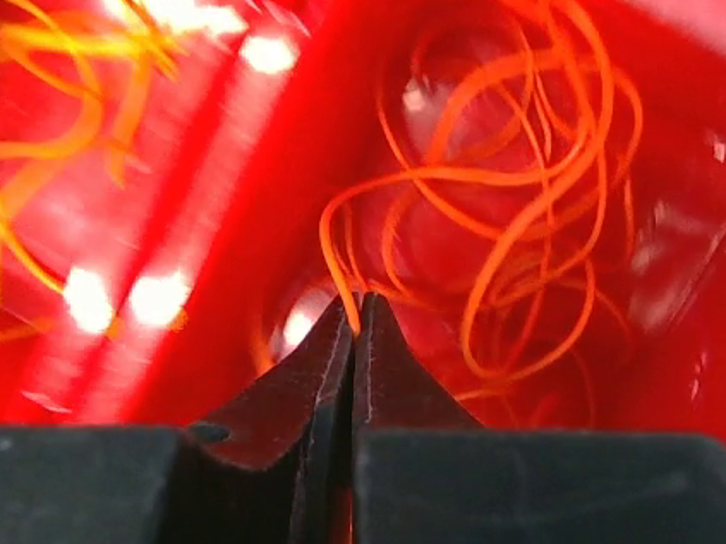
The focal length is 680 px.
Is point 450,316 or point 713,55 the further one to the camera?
point 450,316

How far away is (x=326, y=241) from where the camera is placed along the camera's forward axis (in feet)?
0.609

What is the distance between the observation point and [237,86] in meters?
0.109

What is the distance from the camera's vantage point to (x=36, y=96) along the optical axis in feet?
0.642

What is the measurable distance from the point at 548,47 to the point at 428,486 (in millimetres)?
155

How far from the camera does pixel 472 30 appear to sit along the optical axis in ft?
0.561

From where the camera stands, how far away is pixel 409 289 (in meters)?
0.189

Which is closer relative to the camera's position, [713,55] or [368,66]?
[713,55]

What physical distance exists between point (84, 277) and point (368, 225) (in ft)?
0.281

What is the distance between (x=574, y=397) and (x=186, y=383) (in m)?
0.104

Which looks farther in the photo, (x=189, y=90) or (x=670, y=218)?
(x=670, y=218)

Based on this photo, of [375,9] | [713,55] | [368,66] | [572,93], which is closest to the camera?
[713,55]

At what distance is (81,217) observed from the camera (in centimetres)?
20.1

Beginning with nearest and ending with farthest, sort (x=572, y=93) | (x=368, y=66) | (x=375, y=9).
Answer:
(x=375, y=9) < (x=368, y=66) < (x=572, y=93)

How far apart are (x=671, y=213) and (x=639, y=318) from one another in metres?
0.029

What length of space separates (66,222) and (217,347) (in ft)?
0.264

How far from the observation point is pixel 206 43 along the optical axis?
109 millimetres

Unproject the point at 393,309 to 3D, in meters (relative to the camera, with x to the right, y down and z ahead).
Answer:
(0.009, 0.010, 0.191)

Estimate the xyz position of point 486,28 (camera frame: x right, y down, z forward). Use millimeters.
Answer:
(32, -63, 170)

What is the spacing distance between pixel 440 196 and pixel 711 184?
70 millimetres

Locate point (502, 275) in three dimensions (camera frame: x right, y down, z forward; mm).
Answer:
(37, 1, 181)

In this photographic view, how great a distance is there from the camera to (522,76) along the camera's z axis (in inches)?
6.73

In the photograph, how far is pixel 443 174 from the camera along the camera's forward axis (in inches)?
7.03
